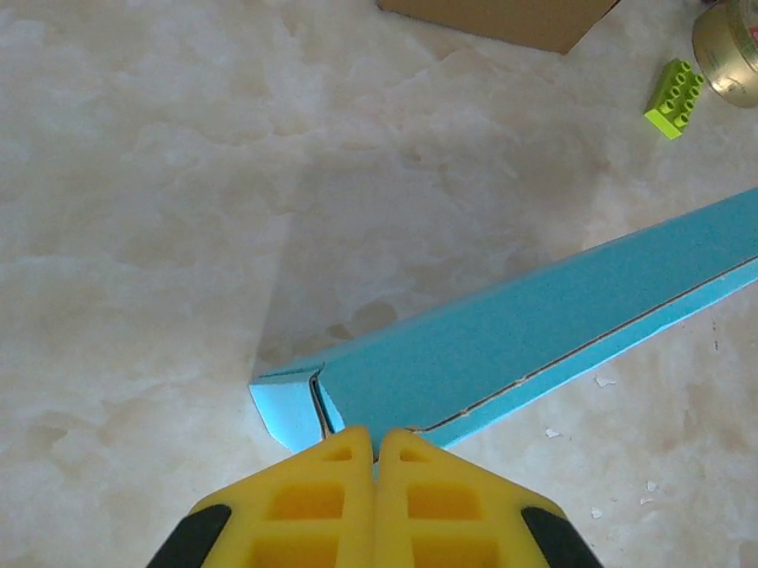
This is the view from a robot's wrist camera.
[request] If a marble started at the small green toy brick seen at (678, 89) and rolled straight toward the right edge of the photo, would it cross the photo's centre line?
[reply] No
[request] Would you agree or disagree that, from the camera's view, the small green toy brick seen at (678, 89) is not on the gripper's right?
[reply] Disagree
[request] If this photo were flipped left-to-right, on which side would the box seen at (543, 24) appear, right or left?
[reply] Left
